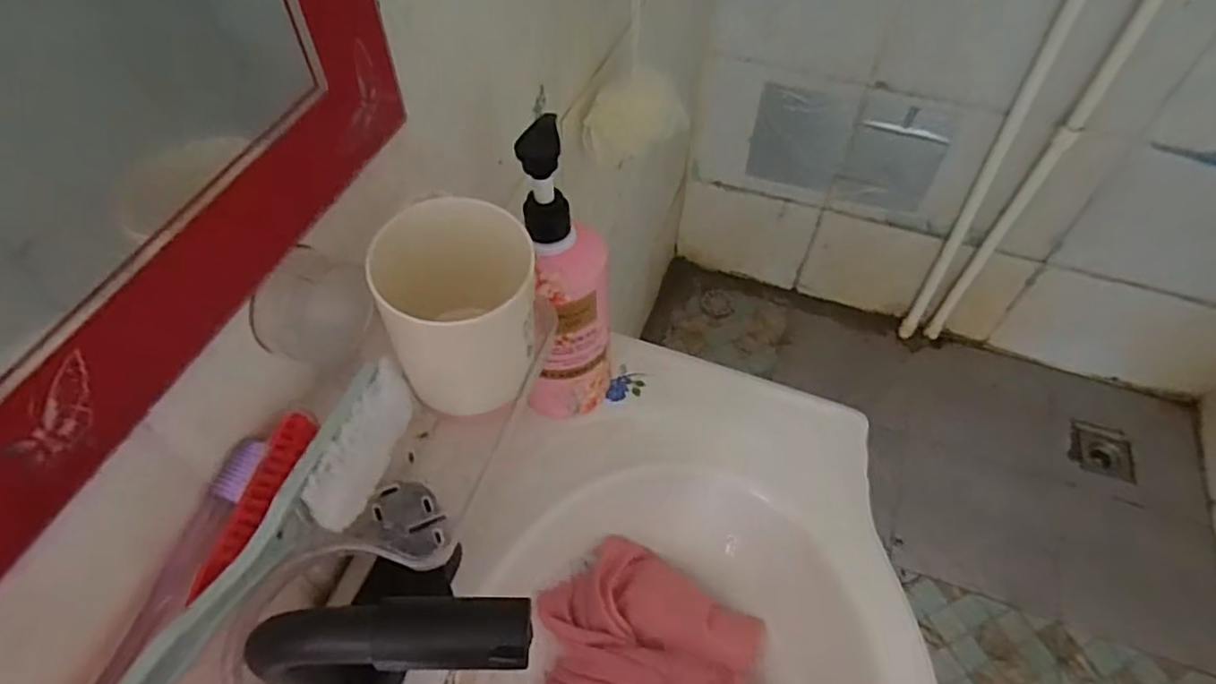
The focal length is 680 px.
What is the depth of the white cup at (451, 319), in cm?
37.1
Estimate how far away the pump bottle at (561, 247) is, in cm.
49.7
